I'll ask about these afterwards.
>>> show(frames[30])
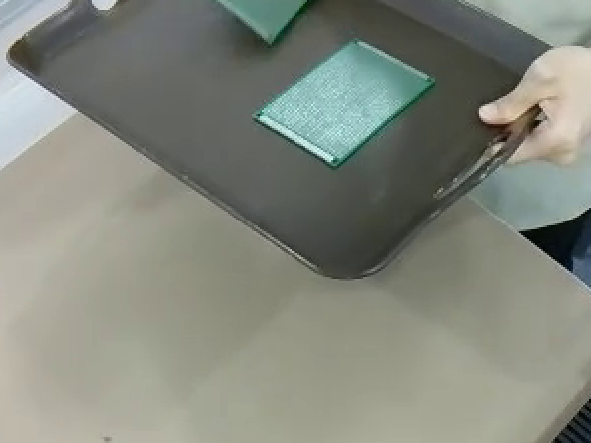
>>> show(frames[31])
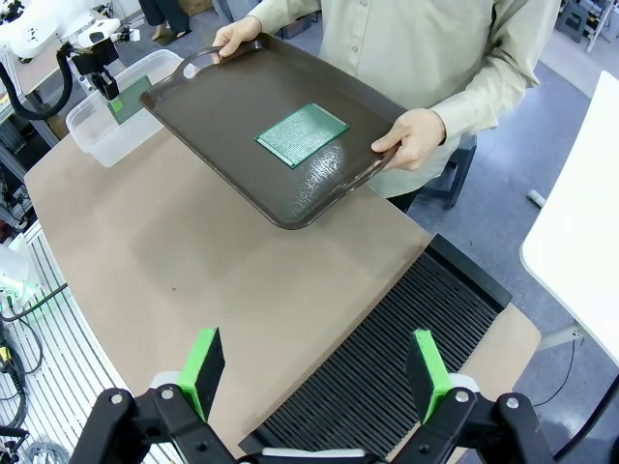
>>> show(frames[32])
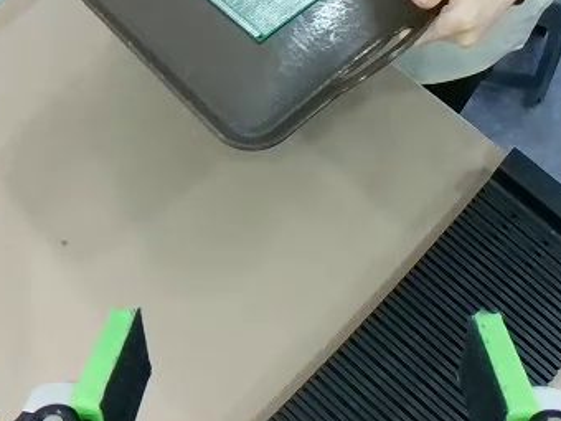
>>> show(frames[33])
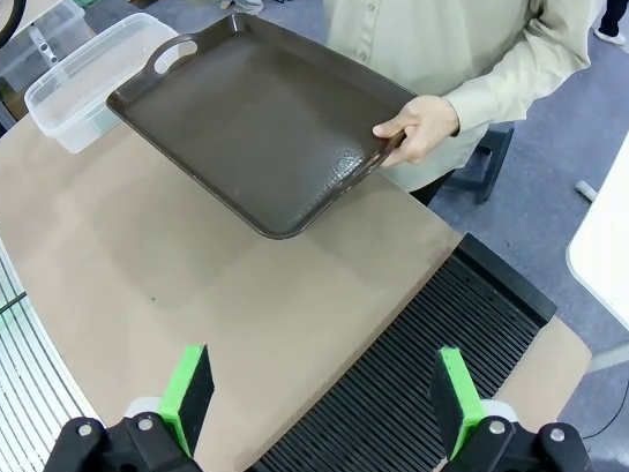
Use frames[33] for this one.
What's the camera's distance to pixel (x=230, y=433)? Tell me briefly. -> I'd estimate 20.4 inches.
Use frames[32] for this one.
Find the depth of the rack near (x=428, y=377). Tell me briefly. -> Roughly 21.1 inches.
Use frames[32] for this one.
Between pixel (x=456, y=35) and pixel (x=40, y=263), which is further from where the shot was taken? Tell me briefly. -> Probably pixel (x=40, y=263).
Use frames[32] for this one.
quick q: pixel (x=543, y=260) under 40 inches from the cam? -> Yes
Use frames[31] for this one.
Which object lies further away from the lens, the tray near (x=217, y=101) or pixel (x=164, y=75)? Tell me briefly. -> Pixel (x=164, y=75) sits farther back.
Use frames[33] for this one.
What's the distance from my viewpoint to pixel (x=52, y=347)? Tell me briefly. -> Somewhere near 27.3 inches.
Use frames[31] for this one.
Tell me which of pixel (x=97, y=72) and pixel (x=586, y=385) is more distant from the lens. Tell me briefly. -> Pixel (x=586, y=385) is more distant.
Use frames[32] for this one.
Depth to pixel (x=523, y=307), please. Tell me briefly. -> It's roughly 21.7 inches from the lens.
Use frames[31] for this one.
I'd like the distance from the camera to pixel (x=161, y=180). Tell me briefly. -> It's roughly 27.9 inches from the lens.
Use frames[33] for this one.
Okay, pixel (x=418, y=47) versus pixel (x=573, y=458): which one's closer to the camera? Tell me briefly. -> The closer one is pixel (x=573, y=458).
